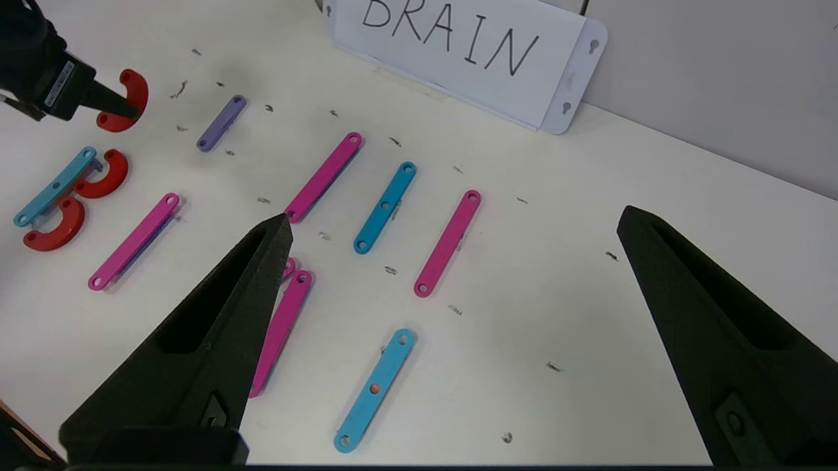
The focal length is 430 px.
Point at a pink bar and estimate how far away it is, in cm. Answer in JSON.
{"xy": [158, 216], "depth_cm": 47.2}
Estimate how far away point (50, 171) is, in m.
0.521
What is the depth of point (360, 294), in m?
0.431
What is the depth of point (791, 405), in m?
0.072
